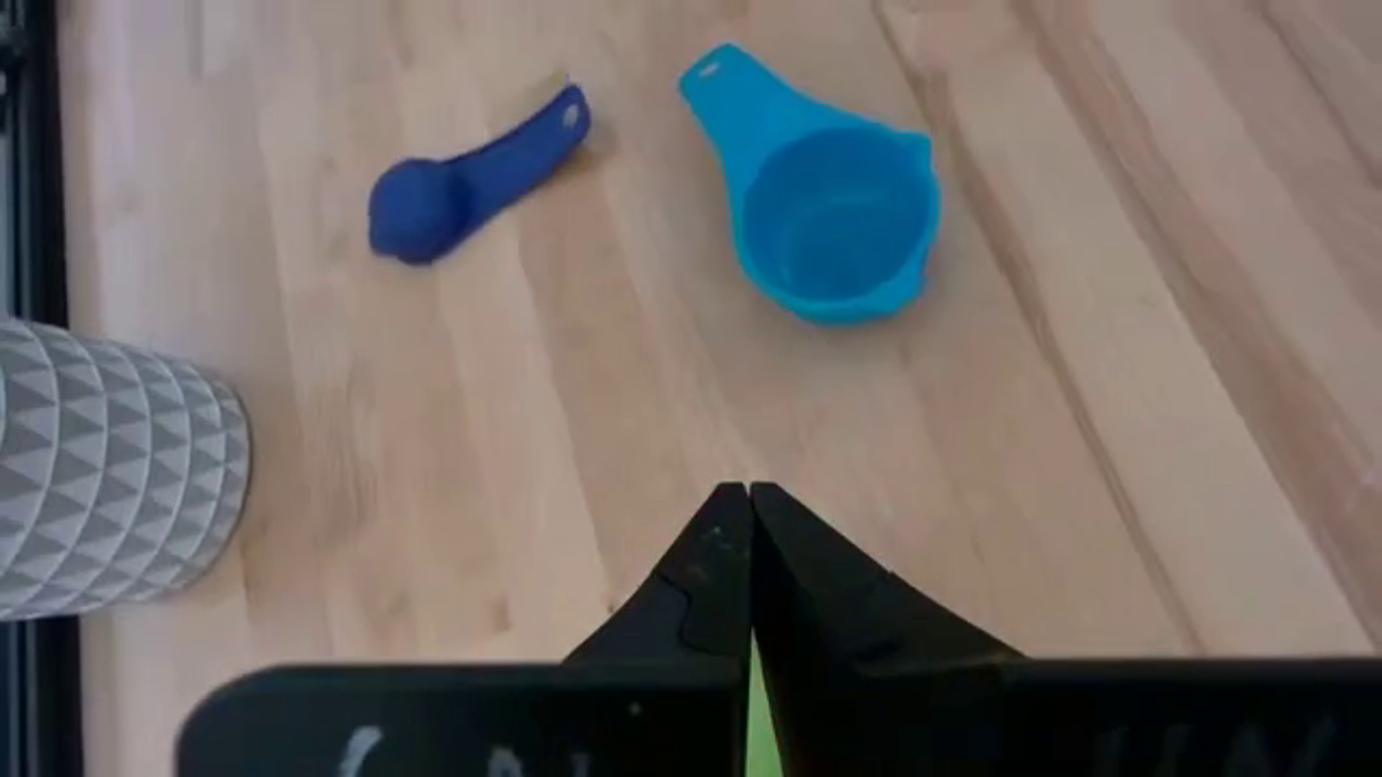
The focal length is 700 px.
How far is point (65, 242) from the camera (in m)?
0.439
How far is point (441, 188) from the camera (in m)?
0.332
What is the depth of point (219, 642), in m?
0.337
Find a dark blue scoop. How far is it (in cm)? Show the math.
Pixel: (465, 182)
Edges: (369, 233), (589, 132)
Apparent size = √((589 − 369)² + (233 − 132)²) = 242 px
Real size ≈ 11.8 cm
Depth = focal length × real size ÷ apparent size = 700 × 11.8 ÷ 242 = 34.1 cm
